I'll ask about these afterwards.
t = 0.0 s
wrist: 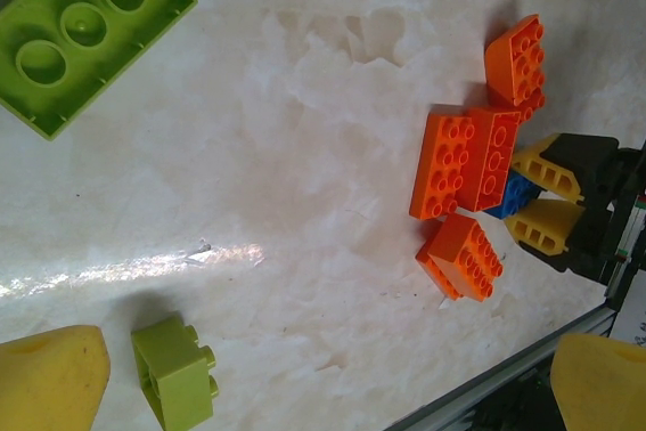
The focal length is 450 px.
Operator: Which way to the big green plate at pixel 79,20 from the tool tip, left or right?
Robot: left
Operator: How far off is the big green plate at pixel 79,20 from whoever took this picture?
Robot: 13.1 cm
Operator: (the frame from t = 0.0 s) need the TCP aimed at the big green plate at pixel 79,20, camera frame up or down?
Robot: up
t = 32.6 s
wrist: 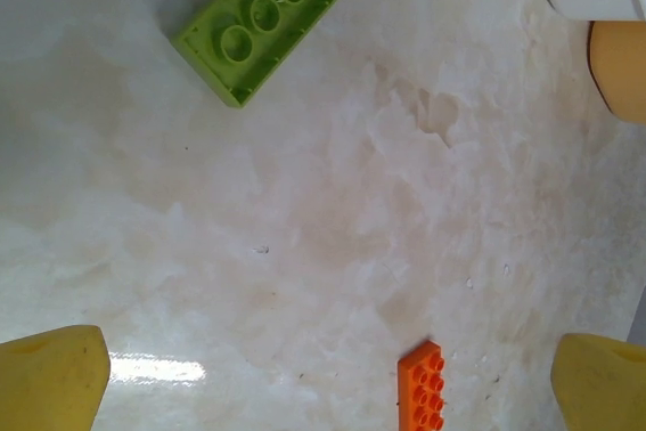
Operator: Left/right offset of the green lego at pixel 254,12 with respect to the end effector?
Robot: left by 2.8 cm
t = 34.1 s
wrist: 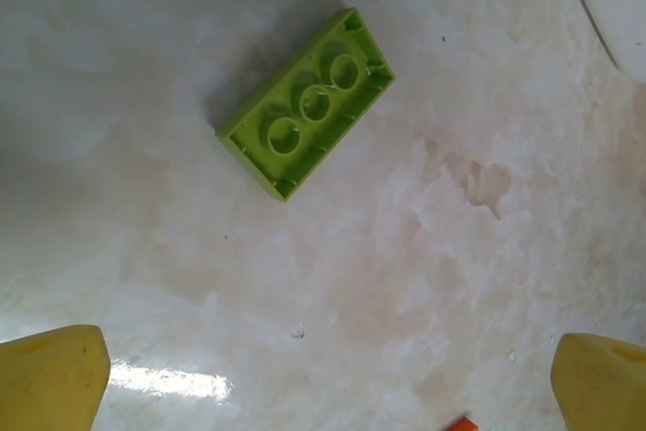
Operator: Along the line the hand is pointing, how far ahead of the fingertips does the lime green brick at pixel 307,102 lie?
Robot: 8.2 cm
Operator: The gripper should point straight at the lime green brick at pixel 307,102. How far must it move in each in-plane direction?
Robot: left by 0.8 cm, up by 3.1 cm
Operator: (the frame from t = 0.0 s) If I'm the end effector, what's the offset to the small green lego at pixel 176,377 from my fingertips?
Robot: left by 5.7 cm, down by 6.3 cm, forward by 4.8 cm
